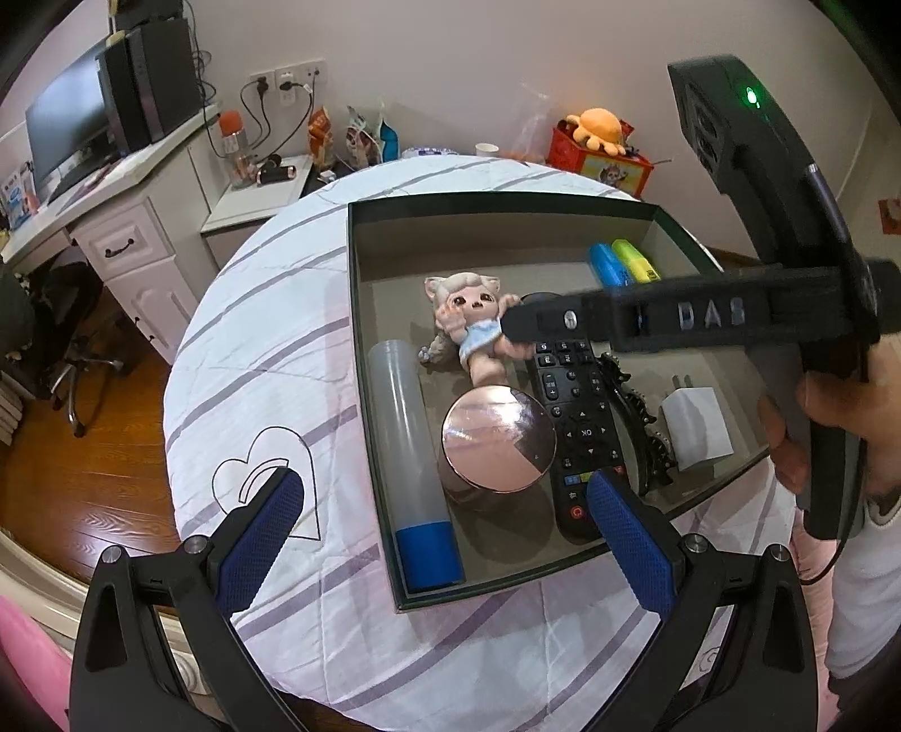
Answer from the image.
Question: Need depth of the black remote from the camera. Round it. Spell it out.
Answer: Eighteen centimetres

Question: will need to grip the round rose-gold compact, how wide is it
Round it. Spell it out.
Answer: Five centimetres

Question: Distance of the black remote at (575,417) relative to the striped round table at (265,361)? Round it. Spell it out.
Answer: Nineteen centimetres

